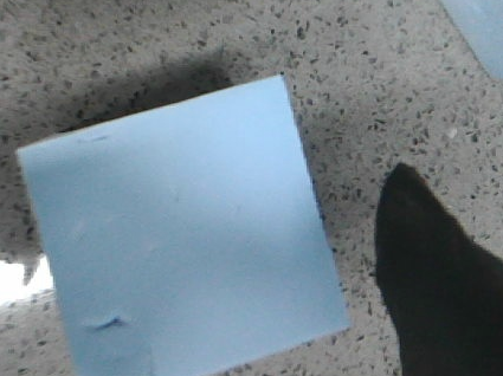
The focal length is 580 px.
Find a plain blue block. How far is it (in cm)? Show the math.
Location: (186, 248)
Edges: (54, 279), (316, 207)
Size in pixels = √((316 - 54)² + (279 - 207)²) = 272 px
Physical size ≈ 5.9 cm
Depth = focal length · physical size / size in pixels = 580 · 5.9 / 272 = 12.6 cm
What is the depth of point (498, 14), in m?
0.174
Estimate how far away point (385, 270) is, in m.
0.101
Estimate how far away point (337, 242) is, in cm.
19.0
